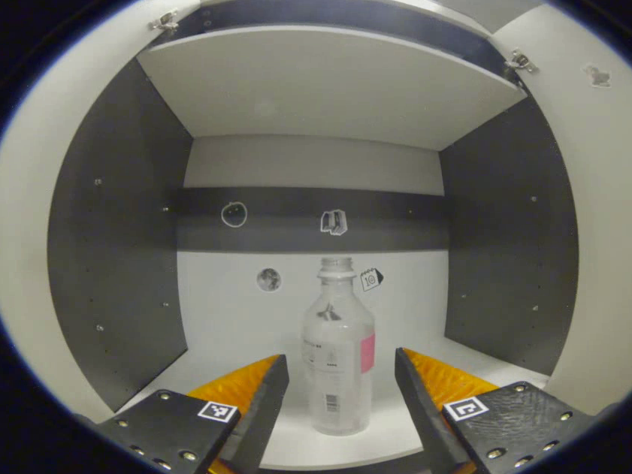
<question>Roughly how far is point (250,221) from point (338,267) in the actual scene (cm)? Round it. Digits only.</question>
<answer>23</answer>
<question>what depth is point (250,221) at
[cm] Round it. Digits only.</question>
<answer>37</answer>
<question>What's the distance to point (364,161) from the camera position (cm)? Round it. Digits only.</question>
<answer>41</answer>
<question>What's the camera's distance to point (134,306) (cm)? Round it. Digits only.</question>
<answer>22</answer>
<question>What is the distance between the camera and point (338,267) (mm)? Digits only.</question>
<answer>183</answer>
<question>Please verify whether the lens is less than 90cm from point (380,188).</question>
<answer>Yep.</answer>
